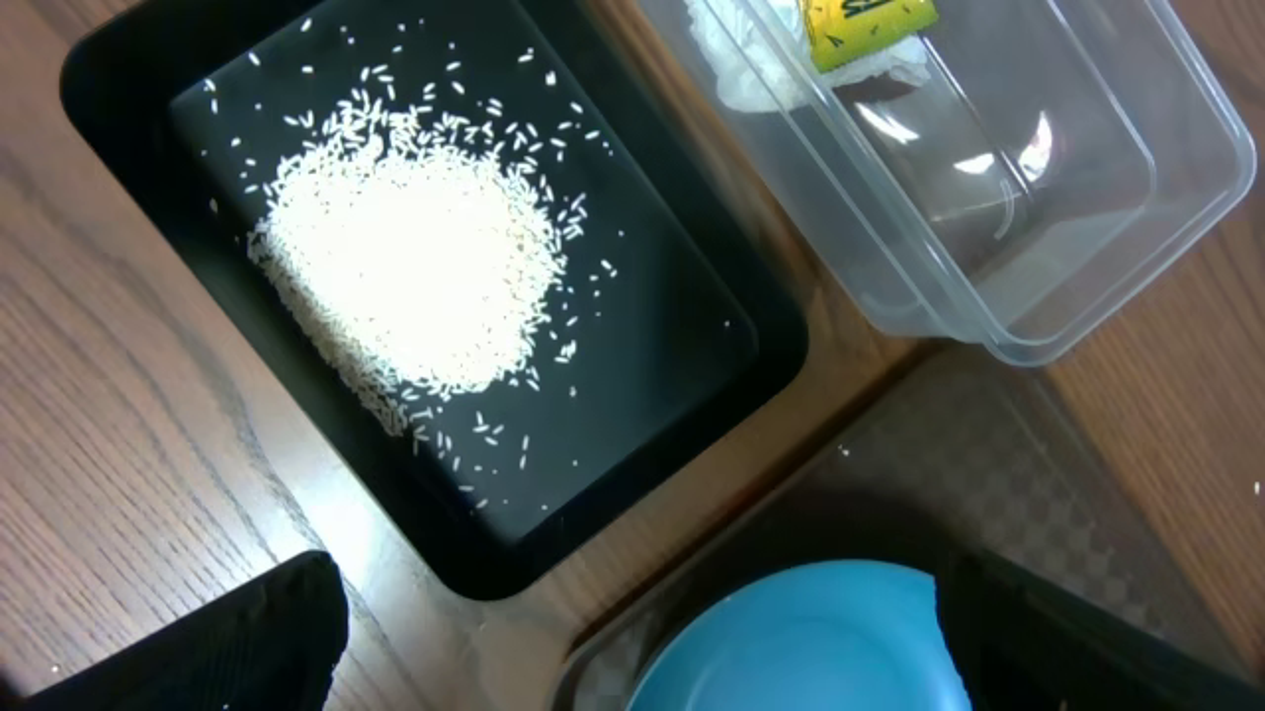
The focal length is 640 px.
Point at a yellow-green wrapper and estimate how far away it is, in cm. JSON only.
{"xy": [854, 28], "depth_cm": 27.8}
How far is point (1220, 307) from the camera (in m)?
0.351
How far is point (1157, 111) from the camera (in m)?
0.254
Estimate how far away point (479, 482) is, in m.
0.292
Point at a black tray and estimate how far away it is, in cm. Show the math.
Position in the image: (696, 342)
Opposite edges: (259, 351), (622, 64)
Size in the image = √((622 - 259)² + (351 - 64)²) = 463 px
True size ≈ 20.7 cm
Depth = focal length × true size / size in the image = 640 × 20.7 / 463 = 28.6 cm
